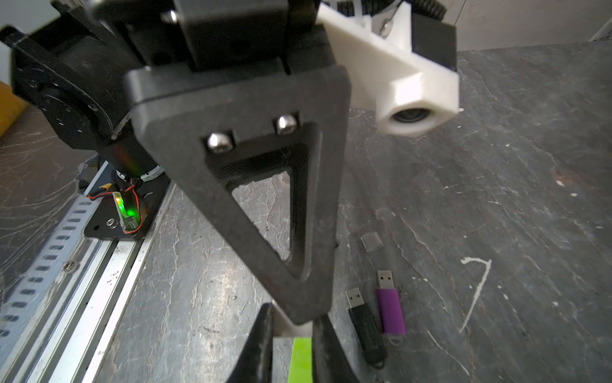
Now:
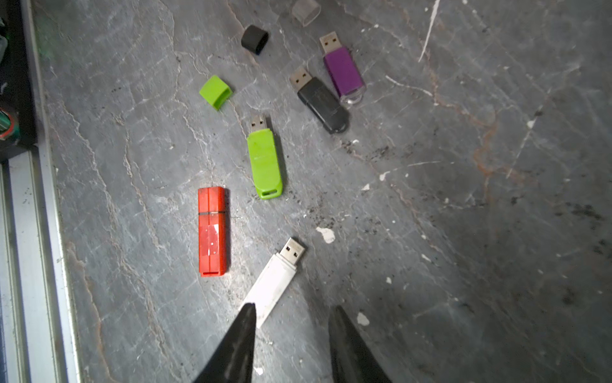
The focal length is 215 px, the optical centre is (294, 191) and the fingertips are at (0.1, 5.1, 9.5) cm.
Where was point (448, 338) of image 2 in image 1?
out of view
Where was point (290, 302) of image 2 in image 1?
out of view
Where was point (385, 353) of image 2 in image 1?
out of view
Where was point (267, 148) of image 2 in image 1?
[308, 350]
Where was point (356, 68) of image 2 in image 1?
[402, 311]
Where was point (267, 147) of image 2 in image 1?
[308, 350]
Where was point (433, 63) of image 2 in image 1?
[473, 341]
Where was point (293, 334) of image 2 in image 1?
out of view
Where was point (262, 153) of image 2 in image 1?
[304, 353]
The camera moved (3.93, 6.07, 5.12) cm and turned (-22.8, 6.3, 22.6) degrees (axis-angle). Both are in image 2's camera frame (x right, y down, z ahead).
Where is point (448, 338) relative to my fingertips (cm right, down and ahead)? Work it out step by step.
Match in image 1: out of view, so can't triangulate
Estimated depth ≈ 12.7 cm
Right of the camera ≈ 9.1 cm
Down from the camera ≈ 8.1 cm
From the fingertips = (right, down, depth) - fingertips = (9.1, 8.1, 12.7) - (0.1, 5.1, 9.5) = (9.0, 3.0, 3.2) cm
Between the fingers? no
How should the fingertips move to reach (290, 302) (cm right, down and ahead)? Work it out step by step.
Match in image 1: out of view, so can't triangulate
Estimated depth ≈ 14.0 cm
Right of the camera ≈ -0.3 cm
Down from the camera ≈ 6.7 cm
From the fingertips = (right, down, depth) - fingertips = (-0.3, 6.7, 14.0) - (0.1, 5.1, 9.5) = (-0.4, 1.6, 4.5) cm
Between the fingers? no
